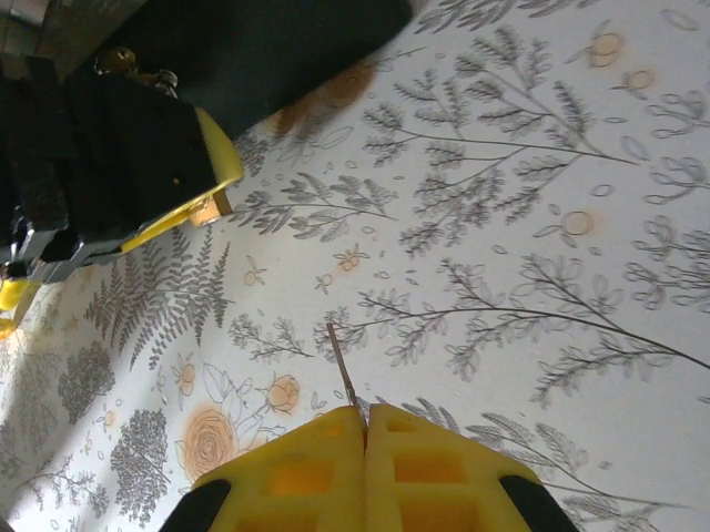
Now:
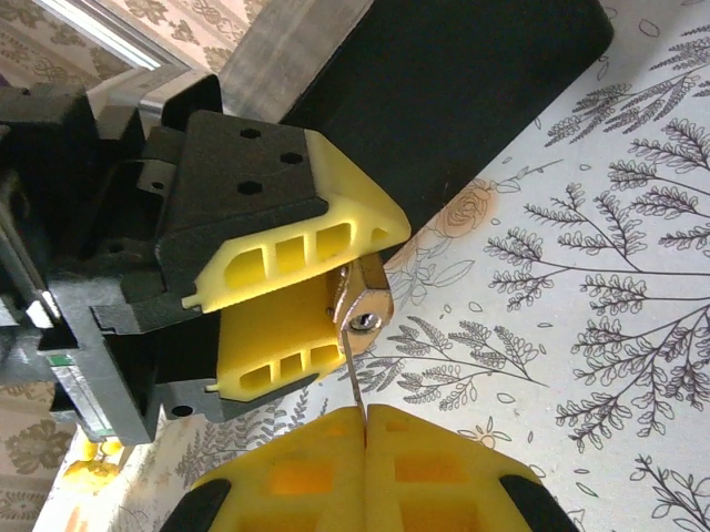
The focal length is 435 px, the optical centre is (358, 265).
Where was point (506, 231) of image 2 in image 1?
[379, 104]
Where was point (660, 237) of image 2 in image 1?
[478, 116]
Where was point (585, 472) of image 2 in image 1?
[412, 271]
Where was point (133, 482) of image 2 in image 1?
[36, 333]
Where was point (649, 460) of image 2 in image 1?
[449, 260]
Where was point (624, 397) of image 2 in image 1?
[441, 223]
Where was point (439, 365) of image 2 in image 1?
[322, 209]
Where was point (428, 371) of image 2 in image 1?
[313, 214]
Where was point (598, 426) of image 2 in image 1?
[424, 242]
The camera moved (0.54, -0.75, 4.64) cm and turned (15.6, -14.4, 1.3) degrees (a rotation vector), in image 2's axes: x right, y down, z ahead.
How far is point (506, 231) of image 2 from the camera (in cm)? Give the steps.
In image 1: (379, 104)
Lens distortion: small
Corrected for the turn = (379, 104) rotated by (-15.6, 14.4, -1.3) degrees = (486, 224)
Parallax in x = 486 − 506 = -20 px
Pixels from centre = 486 − 358 = 128 px
Depth = (focal length × move right − pixels from centre × move ahead) ÷ parallax = (435 × 0.54 − 128 × 4.64) ÷ (-20) = (234.9 − 593.92) ÷ (-20) = -359.02 ÷ (-20) = 18.0 cm
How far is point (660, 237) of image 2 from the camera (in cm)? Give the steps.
In image 1: (478, 116)
Lens distortion: small
Corrected for the turn = (478, 116) rotated by (-15.6, 14.4, -1.3) degrees = (594, 228)
Parallax in x = 594 − 660 = -66 px
Pixels from centre = 594 − 358 = 236 px
Depth = (focal length × move right − pixels from centre × move ahead) ÷ parallax = (435 × 0.54 − 236 × 4.64) ÷ (-66) = (234.9 − 1095.04) ÷ (-66) = -860.14 ÷ (-66) = 13.0 cm
